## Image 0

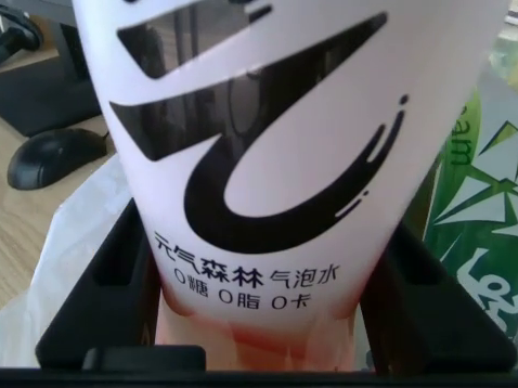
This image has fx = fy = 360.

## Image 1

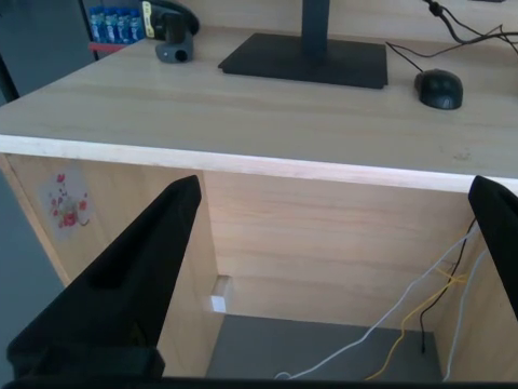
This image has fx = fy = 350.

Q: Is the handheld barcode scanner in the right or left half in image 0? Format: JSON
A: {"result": "right"}
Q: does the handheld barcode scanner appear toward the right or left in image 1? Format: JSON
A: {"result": "left"}
